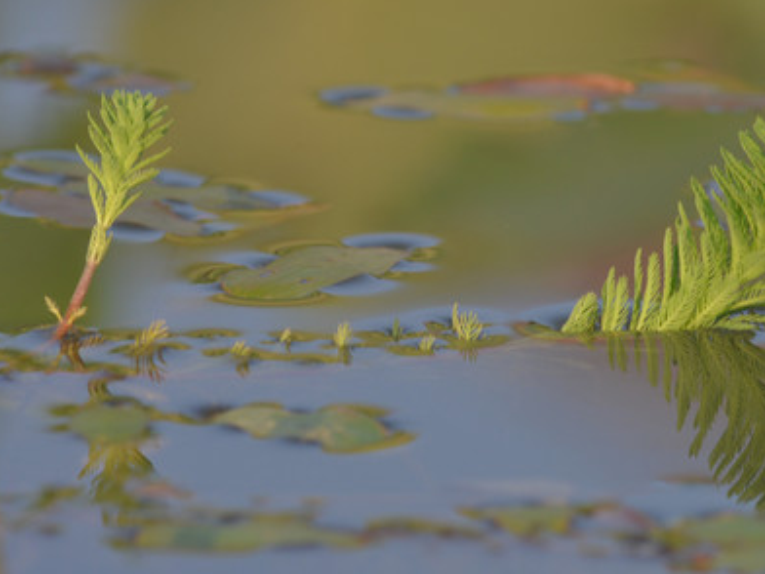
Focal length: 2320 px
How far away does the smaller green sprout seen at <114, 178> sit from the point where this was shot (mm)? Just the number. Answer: 861
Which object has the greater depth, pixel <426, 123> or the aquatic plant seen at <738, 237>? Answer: pixel <426, 123>
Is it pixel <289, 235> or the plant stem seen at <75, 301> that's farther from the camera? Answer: pixel <289, 235>
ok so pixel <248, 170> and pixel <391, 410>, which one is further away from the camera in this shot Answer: pixel <248, 170>
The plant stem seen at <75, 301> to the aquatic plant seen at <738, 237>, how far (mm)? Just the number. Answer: 249
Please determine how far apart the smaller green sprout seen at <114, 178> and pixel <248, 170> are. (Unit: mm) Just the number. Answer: 268
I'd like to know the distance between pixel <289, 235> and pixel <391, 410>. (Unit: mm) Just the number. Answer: 210
